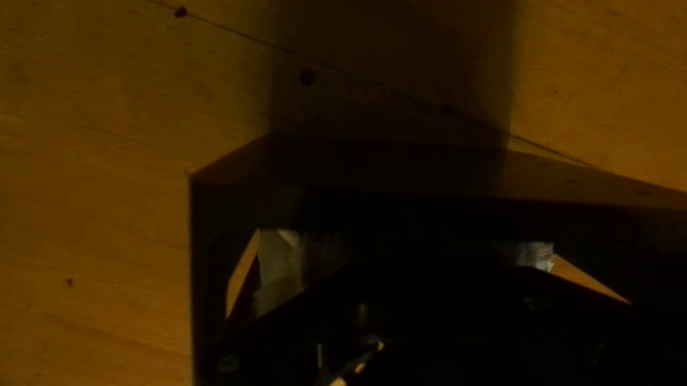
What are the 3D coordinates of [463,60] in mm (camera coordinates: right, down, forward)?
(62, -71, 208)

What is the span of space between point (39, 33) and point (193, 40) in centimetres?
7.4

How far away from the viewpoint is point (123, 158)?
213 millimetres

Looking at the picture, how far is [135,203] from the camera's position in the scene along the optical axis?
22.0cm

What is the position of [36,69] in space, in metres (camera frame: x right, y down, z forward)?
(-0.156, -0.064, 0.199)

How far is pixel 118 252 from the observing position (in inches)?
8.95

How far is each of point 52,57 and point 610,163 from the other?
30.4 centimetres

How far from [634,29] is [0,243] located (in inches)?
14.36

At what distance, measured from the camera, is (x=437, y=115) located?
0.214 metres

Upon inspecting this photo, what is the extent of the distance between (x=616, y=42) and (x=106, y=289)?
317 millimetres

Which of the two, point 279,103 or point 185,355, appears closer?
point 279,103

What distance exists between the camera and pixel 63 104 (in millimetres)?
204

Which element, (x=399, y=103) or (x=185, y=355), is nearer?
(x=399, y=103)

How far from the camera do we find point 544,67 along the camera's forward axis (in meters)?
0.211

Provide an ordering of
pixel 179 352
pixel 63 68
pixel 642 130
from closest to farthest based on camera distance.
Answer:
1. pixel 63 68
2. pixel 642 130
3. pixel 179 352

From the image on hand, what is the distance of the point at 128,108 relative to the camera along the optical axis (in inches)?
8.14

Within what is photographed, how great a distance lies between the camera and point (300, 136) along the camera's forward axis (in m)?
0.203
